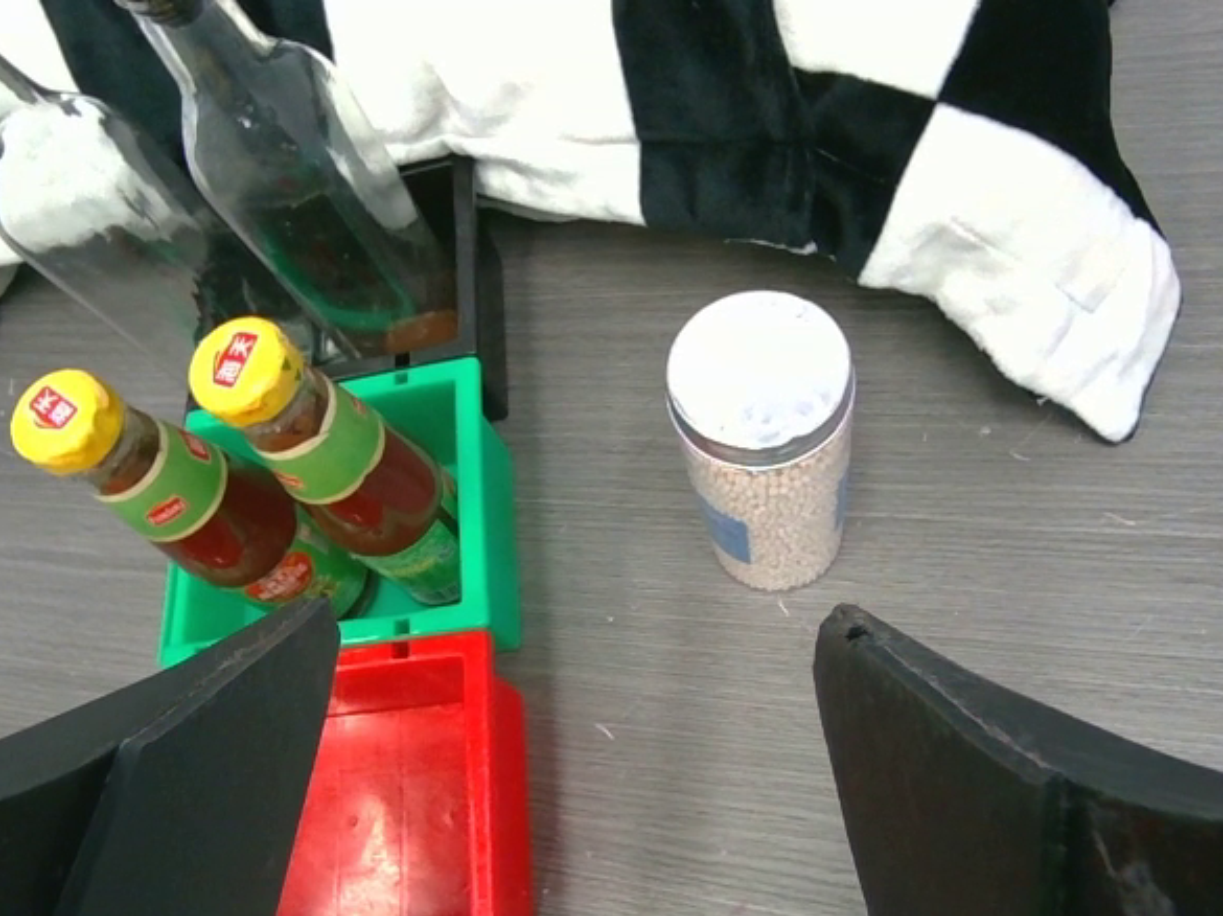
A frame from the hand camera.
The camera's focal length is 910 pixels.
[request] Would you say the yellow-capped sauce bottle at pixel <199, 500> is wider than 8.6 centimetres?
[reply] no
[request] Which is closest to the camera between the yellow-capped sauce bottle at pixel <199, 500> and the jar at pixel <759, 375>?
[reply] the jar
